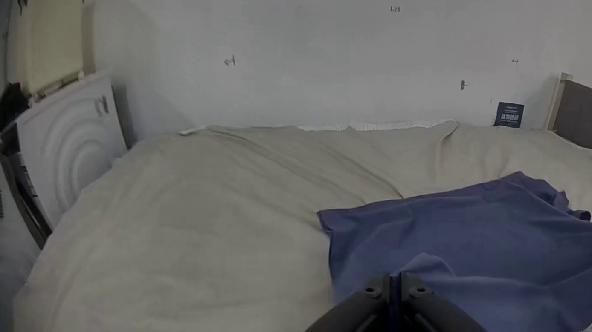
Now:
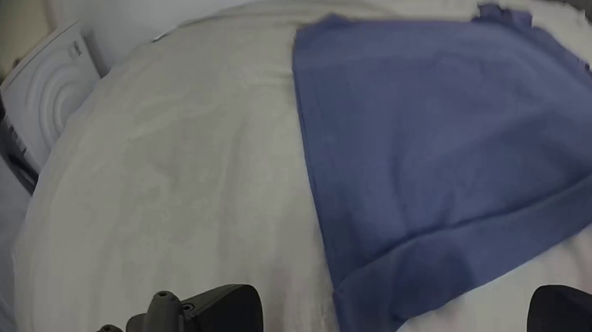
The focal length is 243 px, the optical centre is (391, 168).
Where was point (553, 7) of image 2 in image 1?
[587, 152]
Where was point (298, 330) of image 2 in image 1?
out of view
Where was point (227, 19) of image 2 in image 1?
[253, 157]
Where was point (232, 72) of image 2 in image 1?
[248, 293]
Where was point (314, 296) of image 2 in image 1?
out of view
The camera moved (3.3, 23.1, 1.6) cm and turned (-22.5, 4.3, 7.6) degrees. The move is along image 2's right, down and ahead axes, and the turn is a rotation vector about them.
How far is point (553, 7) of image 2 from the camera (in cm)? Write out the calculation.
In image 1: (587, 152)
Lens distortion: too large to triangulate
Depth ≈ 80.1 cm
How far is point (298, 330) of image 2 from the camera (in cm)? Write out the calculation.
In image 1: out of view, so can't triangulate
Depth ≈ 13.0 cm
